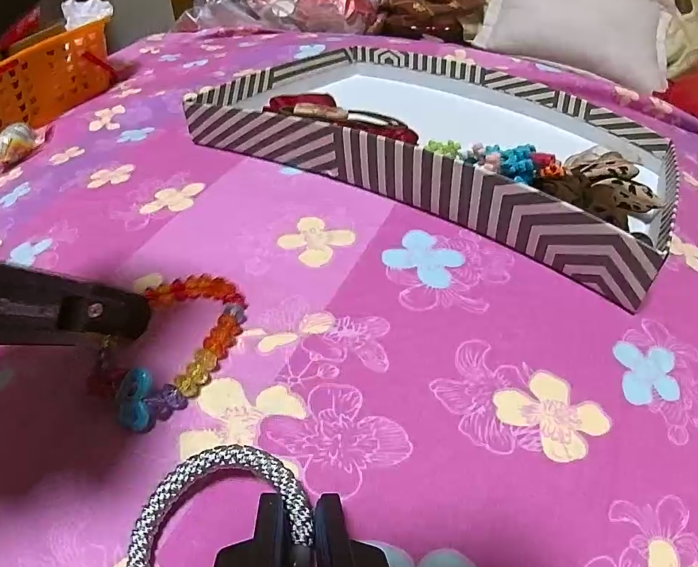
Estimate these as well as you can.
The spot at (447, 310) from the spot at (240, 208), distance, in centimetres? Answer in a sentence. The actual distance between the spot at (447, 310) and the spot at (240, 208) is close to 13.3cm.
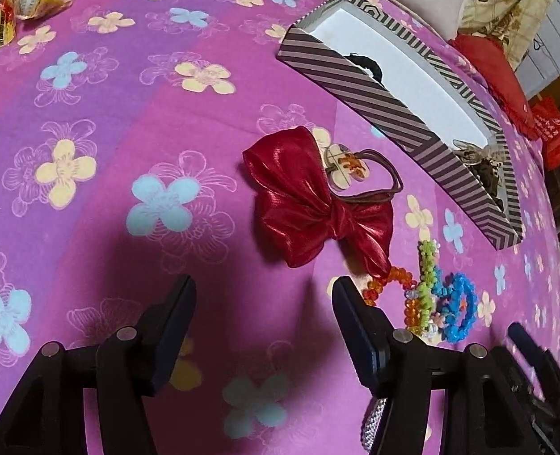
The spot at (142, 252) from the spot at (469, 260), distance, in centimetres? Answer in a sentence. The actual distance between the spot at (142, 252) and the spot at (469, 260) is close to 27.6cm.
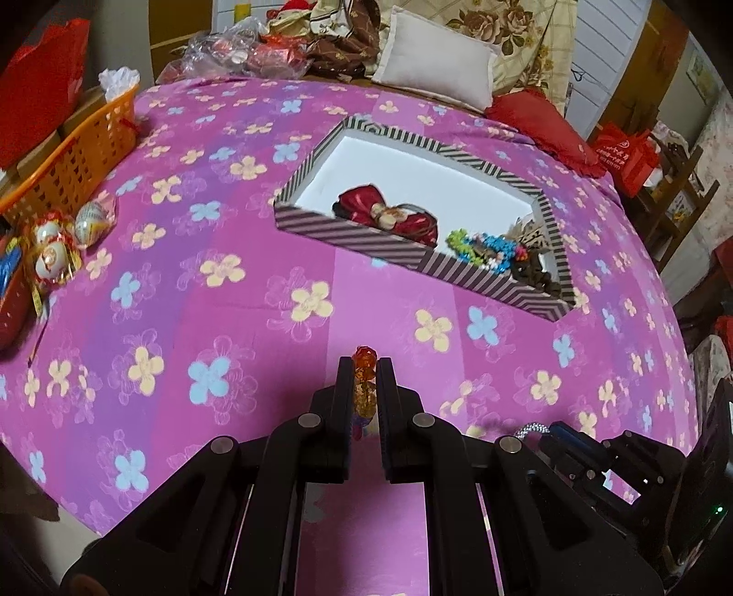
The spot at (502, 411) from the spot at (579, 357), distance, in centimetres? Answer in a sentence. The actual distance between the spot at (502, 411) and the spot at (579, 357) is close to 14.2cm.
